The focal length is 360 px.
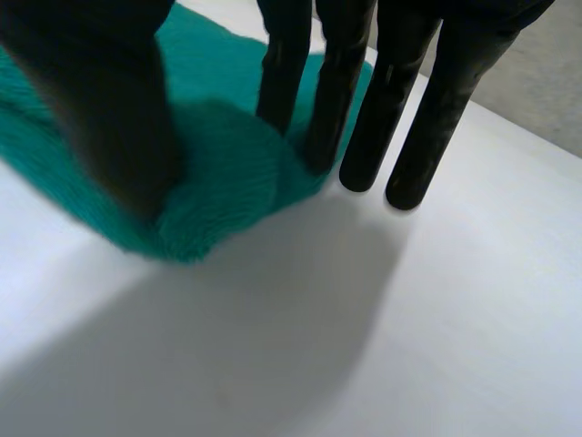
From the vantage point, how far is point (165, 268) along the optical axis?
248mm

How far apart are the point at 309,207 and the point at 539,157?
372 millimetres

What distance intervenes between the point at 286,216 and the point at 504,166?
0.31 m

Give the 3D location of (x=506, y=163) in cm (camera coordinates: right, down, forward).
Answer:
(27.7, -6.6, 45.2)

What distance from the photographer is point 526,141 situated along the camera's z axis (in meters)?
0.51

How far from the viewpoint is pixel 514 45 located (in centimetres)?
50.6

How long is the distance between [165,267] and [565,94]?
0.57 meters

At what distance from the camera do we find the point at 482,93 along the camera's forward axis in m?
0.55

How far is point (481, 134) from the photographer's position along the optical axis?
1.606 feet

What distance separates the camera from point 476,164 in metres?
0.43

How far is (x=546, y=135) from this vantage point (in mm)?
527

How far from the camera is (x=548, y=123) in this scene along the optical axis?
0.52 m

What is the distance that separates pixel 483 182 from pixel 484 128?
0.13 meters

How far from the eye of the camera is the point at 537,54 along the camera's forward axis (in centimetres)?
49.6

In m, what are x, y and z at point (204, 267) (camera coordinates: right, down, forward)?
(-0.060, 0.037, 0.256)

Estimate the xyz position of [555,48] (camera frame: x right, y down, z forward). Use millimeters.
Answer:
(365, -228, 485)
